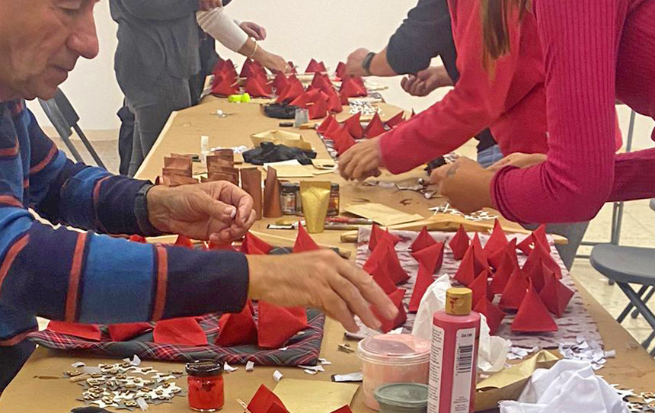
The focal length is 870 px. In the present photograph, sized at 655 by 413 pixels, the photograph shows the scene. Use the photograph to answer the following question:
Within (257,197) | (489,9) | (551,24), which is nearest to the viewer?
(551,24)

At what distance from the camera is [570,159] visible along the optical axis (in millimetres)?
1471

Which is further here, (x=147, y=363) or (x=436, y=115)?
(x=436, y=115)

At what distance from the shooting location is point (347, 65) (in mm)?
3969

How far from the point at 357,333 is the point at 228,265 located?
276mm

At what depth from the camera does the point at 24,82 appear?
1.44 meters

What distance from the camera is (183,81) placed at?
379 cm

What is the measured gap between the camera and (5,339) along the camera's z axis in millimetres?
1459

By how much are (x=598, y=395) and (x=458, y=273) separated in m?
0.55

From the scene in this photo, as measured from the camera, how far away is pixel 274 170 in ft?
7.73

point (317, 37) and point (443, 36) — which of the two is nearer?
point (443, 36)

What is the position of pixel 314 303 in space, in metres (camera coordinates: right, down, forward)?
(-0.02, 0.14, 1.26)

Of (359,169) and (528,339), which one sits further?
(359,169)

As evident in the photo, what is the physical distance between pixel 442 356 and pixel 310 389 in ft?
0.88

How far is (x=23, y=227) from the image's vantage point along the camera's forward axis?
47.5 inches

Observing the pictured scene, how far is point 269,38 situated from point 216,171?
202 inches

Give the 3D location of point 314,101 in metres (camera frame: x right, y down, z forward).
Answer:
(-0.06, -0.44, 3.62)

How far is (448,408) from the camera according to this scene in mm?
1176

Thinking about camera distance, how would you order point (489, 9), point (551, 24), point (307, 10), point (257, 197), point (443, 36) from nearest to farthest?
point (551, 24)
point (489, 9)
point (257, 197)
point (443, 36)
point (307, 10)

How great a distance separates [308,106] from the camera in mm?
3585

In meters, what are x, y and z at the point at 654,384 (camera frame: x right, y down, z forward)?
(0.52, 0.28, 1.40)

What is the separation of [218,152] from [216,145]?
2.13 feet

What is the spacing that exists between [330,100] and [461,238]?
179 centimetres
